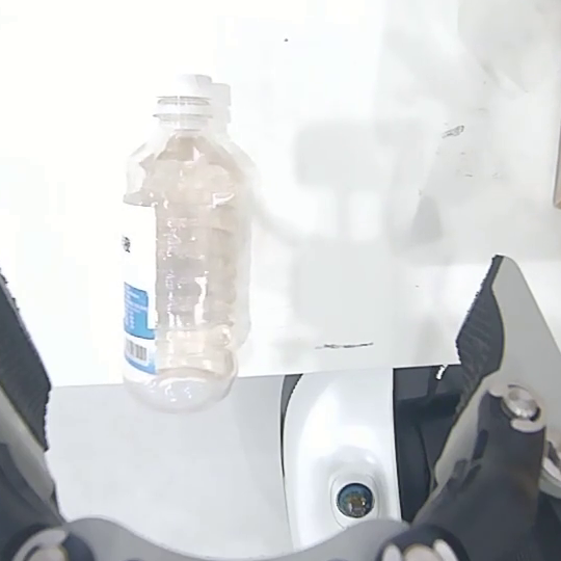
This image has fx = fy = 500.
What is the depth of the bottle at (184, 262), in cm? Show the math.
Real size ≈ 19.0 cm
Endpoints: (181, 411), (188, 76)
Size in pixels = √((188 - 181)² + (411 - 76)²) = 335 px
Depth = focal length · real size / size in pixels = 500 · 19.0 / 335 = 28.4 cm
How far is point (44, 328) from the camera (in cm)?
32.9
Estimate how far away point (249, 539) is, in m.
1.085
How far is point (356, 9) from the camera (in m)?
0.278
